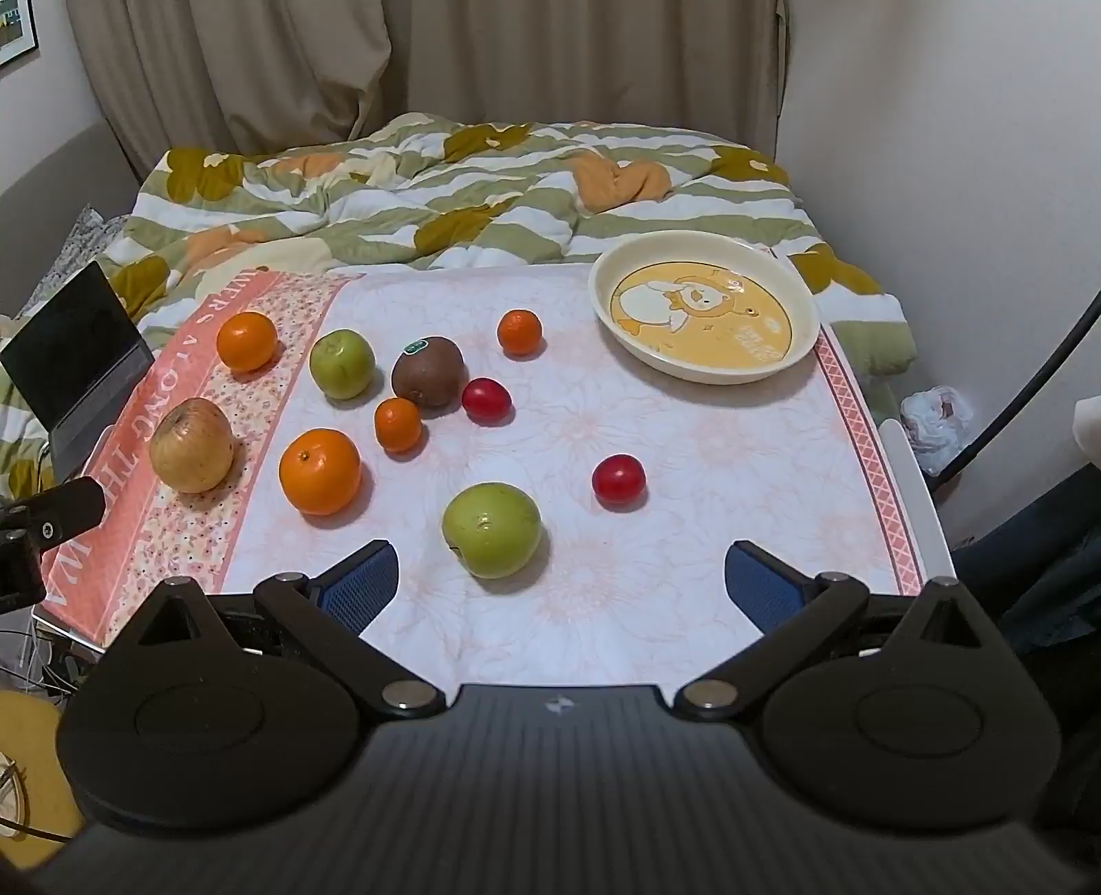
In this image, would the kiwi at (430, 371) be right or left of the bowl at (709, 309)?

left

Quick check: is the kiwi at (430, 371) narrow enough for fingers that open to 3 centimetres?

no

